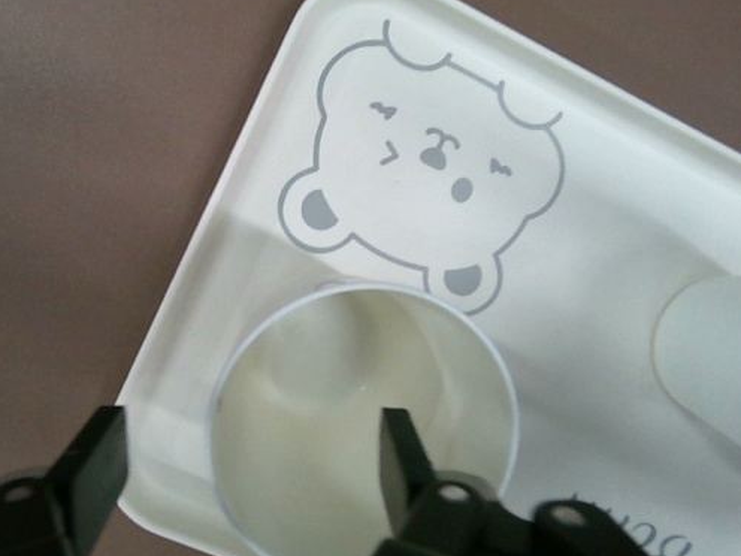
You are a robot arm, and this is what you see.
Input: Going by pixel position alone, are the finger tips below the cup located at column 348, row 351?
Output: yes
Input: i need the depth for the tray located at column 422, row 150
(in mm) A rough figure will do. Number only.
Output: 217
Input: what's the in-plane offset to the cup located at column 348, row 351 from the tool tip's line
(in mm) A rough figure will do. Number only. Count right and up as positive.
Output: 33, 13
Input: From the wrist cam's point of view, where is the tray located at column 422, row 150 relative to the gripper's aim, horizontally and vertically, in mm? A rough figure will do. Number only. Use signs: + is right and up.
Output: 60, 88
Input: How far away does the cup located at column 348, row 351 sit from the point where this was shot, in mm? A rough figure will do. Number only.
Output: 217
